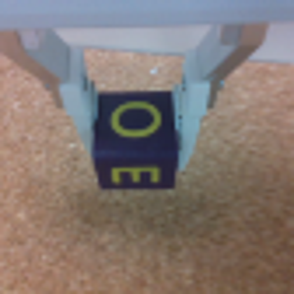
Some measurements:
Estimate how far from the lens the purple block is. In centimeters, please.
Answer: approximately 16.0 cm
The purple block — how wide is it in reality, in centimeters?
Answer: approximately 3.5 cm
